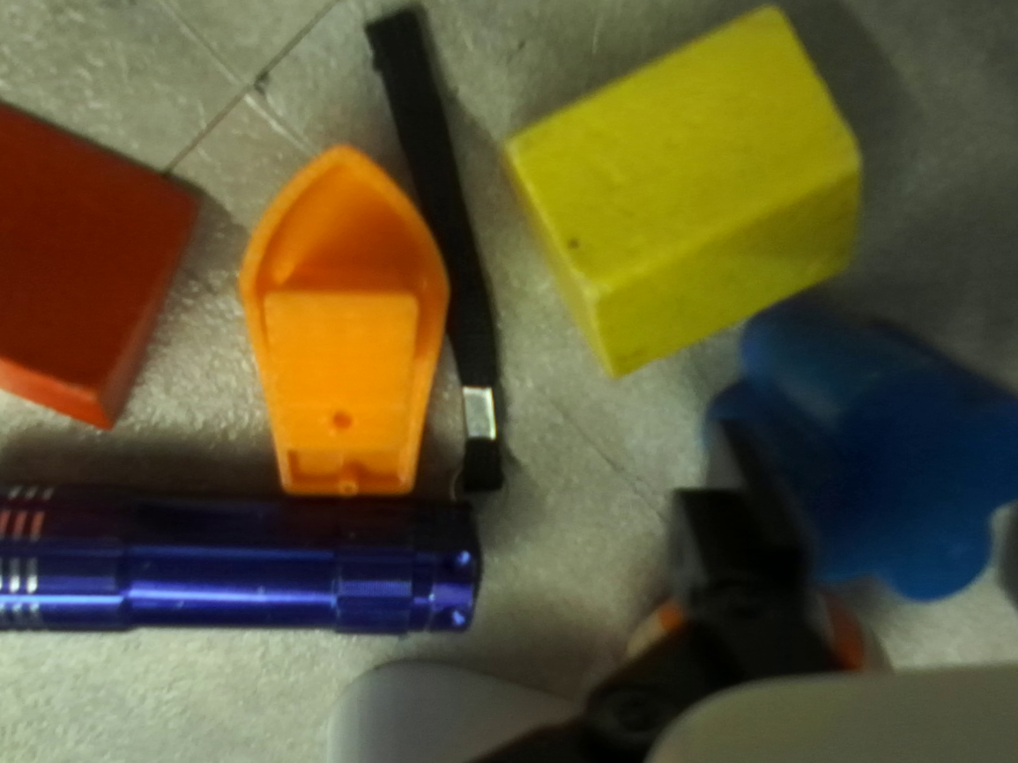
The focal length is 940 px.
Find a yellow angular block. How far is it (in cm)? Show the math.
Location: (700, 183)
Opposite edges: (550, 262), (843, 118)
Apparent size = sqrt((843 - 550)^2 + (262 - 118)^2) = 326 px
Physical size: about 4.2 cm
Depth = focal length * physical size / apparent size = 940 * 4.2 / 326 = 12.1 cm
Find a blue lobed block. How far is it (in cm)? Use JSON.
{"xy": [893, 446], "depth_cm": 13.7}
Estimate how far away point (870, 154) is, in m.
0.16
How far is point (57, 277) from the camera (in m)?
0.13
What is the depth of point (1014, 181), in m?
0.17
